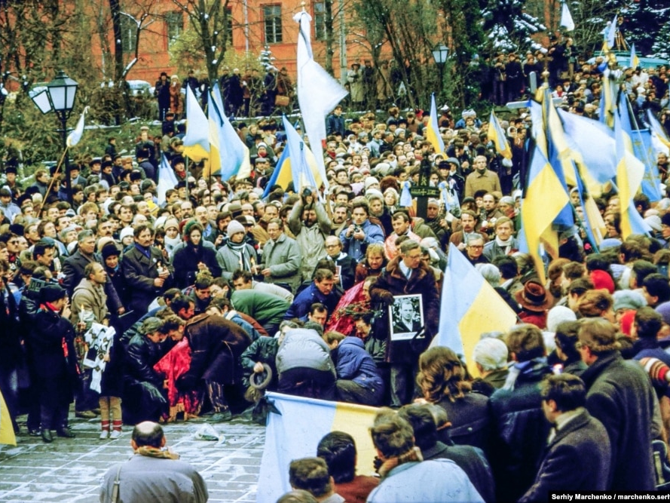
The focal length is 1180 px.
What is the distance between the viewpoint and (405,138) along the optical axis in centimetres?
2383

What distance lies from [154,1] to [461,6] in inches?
448

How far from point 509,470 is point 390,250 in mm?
5882

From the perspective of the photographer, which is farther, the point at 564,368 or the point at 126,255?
the point at 126,255

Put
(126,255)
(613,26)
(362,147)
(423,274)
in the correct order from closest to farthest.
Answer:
(423,274), (126,255), (362,147), (613,26)

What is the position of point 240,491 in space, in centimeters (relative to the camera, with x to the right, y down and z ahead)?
(-75, 189, 929)

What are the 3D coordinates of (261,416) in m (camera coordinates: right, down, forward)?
(-0.72, 1.62, 11.58)

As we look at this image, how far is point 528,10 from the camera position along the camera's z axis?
129ft

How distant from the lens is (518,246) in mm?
12265

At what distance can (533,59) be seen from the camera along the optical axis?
94.5ft

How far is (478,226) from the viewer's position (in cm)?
1376

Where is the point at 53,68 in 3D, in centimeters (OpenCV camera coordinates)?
(-714, -464, 2992)

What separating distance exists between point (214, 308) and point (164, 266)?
1.94 metres

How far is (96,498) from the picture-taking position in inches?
365

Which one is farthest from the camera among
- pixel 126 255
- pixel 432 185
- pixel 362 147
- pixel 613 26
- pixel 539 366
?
pixel 613 26

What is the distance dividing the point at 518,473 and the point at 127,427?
598 centimetres

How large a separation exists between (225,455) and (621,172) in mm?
5356

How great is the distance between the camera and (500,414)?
21.6 feet

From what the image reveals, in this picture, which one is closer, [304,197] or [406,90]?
[304,197]

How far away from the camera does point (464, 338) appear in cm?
849

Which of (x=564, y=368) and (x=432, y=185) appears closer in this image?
(x=564, y=368)

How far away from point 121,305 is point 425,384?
6641mm

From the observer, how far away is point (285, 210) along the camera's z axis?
1459 cm
